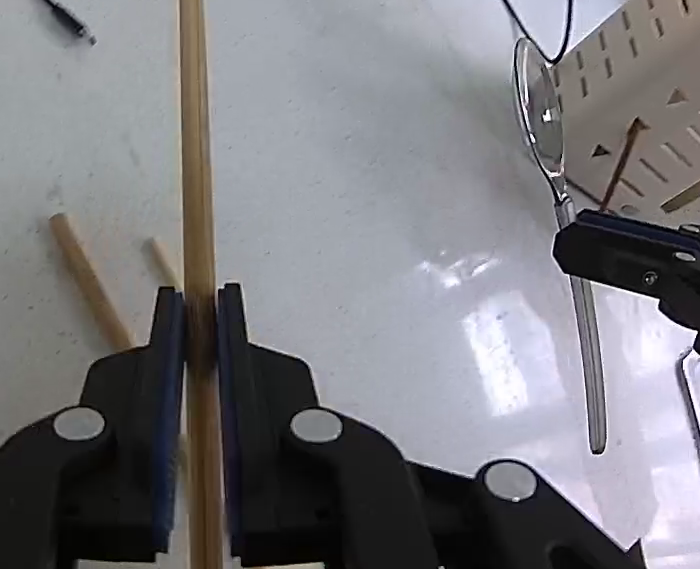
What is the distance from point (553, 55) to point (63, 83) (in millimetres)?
418

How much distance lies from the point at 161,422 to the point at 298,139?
10.00 inches

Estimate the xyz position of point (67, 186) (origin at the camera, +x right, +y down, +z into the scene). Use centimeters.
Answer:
(-12.2, -4.0, 24.4)

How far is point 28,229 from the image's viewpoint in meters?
0.230

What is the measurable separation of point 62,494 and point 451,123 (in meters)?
0.363

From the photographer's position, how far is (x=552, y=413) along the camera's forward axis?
360 millimetres

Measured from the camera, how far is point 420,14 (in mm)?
415

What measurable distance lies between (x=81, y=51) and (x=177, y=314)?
0.215 m

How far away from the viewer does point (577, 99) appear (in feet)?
1.270

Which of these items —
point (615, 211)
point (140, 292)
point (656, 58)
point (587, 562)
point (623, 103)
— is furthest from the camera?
point (615, 211)

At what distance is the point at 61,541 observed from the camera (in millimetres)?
61

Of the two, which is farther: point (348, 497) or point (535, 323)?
point (535, 323)

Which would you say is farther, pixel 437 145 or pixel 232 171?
pixel 437 145

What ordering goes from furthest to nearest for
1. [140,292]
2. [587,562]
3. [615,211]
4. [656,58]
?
[615,211]
[656,58]
[140,292]
[587,562]

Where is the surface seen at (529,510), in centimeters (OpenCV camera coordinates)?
(2.4, 2.9, 7.2)

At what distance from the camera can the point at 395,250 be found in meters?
0.330

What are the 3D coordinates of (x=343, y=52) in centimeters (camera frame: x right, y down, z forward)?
(-0.1, -14.1, 35.9)

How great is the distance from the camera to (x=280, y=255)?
11.49 inches

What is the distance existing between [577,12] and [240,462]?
62.8 cm

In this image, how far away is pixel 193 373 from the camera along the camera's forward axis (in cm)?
12.4

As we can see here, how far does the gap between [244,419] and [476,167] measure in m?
0.330

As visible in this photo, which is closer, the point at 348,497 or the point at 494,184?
the point at 348,497

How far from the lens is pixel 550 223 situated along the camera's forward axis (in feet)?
1.357
